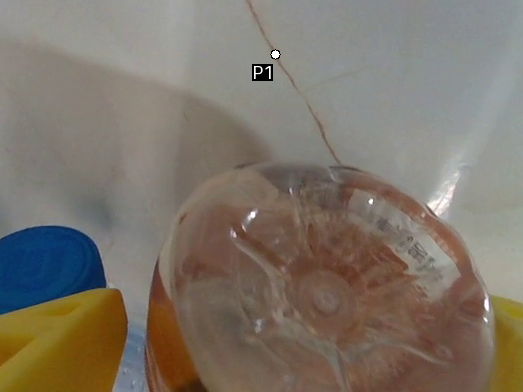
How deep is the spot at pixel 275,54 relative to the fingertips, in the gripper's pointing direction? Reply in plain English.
The gripper's remaining advance to be level with the spot at pixel 275,54 is 2.1 cm.
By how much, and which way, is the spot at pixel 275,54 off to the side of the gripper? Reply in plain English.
The off-center distance of the spot at pixel 275,54 from the gripper centerline is 0.3 cm to the left.
